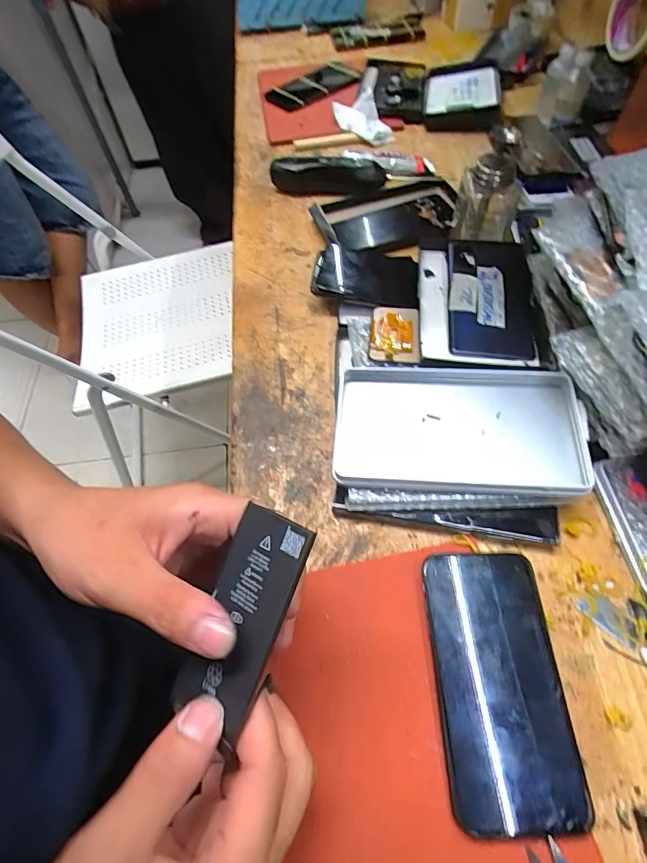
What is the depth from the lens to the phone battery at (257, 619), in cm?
20.8
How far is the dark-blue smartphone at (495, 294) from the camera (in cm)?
41.9
